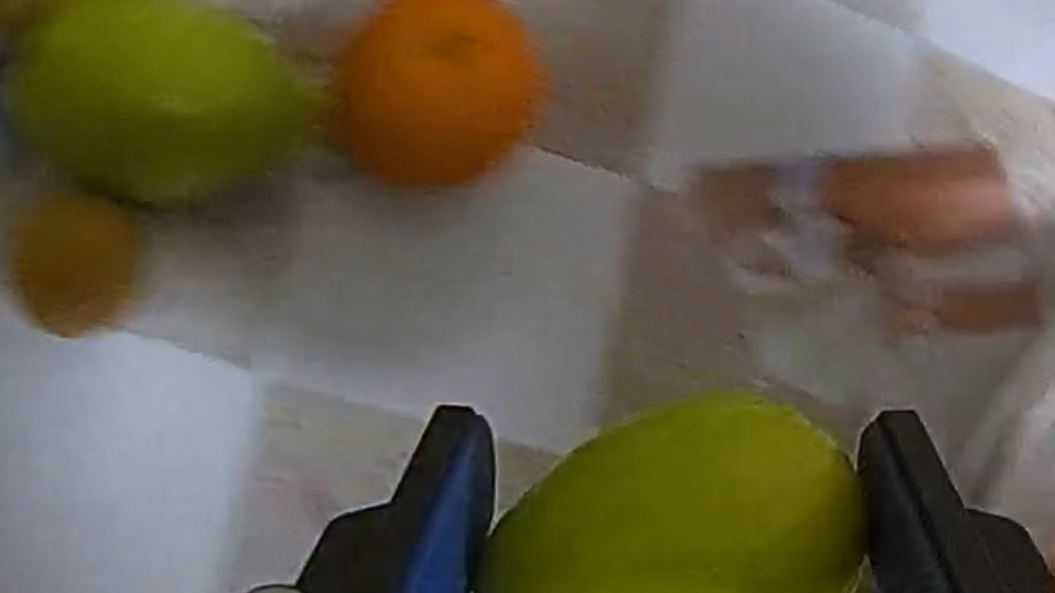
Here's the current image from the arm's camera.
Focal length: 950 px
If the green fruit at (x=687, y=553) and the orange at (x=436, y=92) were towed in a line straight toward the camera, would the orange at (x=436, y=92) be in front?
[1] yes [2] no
2
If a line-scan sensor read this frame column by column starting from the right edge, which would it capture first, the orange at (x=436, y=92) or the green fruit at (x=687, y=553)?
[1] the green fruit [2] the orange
1
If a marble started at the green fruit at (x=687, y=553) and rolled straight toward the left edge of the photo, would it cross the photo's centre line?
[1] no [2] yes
2
